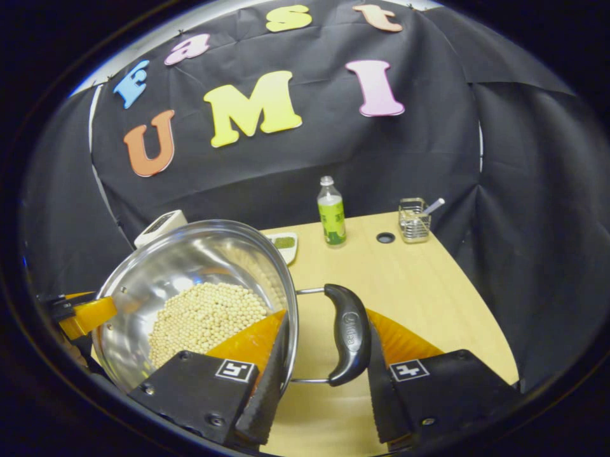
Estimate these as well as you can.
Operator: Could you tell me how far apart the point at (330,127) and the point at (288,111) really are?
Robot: 6.8 inches
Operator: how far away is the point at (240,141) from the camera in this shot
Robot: 27.2 inches
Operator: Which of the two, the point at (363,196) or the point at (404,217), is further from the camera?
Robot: the point at (363,196)
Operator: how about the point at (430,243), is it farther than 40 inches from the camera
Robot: no
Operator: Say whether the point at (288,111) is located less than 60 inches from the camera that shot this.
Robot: yes
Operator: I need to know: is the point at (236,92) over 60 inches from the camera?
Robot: no
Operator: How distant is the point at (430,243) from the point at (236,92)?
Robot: 35.8 inches
